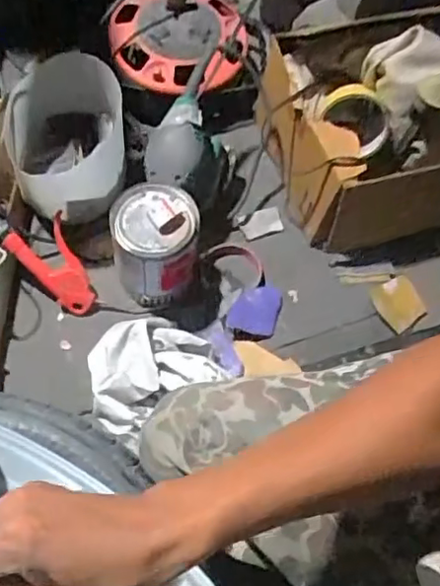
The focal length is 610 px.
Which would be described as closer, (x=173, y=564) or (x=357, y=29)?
(x=173, y=564)

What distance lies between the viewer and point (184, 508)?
340 millimetres

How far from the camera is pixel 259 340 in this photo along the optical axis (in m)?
0.815

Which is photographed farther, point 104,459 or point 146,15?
point 146,15

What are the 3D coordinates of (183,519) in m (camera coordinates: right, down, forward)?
(-0.021, 0.131, 0.334)

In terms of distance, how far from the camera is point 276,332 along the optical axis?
822 millimetres

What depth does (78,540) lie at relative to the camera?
1.017 feet

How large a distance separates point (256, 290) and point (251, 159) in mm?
237

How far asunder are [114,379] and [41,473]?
0.172 m

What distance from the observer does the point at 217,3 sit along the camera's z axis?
98.2 centimetres

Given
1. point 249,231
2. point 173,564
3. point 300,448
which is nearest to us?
point 173,564

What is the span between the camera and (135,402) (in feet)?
2.307

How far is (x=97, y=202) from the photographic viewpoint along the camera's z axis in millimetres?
816

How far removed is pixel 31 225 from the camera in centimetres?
90.1

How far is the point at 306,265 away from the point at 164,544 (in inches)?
23.57

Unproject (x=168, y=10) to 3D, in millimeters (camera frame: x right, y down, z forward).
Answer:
(-80, -397, 932)

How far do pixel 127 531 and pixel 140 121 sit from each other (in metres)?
0.703

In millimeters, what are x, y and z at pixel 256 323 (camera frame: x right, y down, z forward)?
(46, 46, 821)

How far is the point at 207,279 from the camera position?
83.7 centimetres

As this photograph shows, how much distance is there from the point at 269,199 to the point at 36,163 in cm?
34.1

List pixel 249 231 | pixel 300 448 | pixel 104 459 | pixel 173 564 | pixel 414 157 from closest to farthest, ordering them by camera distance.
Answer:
pixel 173 564, pixel 300 448, pixel 104 459, pixel 414 157, pixel 249 231

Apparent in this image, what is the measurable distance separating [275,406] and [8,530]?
0.261 metres

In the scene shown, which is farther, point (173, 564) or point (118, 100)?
point (118, 100)
